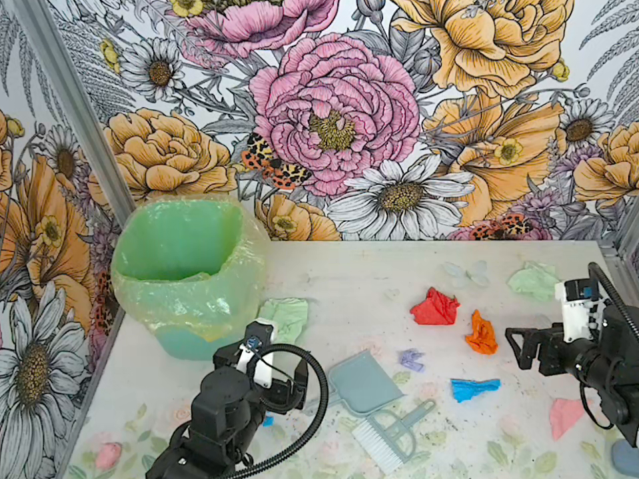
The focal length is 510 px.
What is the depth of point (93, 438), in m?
0.916
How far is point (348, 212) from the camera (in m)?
1.195
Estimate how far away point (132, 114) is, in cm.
99.3
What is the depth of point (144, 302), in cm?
80.7
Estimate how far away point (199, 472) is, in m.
0.584
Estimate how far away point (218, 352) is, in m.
0.724
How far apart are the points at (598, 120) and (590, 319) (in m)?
0.512
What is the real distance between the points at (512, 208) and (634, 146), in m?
0.279
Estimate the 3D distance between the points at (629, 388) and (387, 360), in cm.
49.2
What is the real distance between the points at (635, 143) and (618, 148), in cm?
3.5
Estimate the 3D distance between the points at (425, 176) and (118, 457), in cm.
82.1
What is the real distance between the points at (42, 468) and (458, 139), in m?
0.992
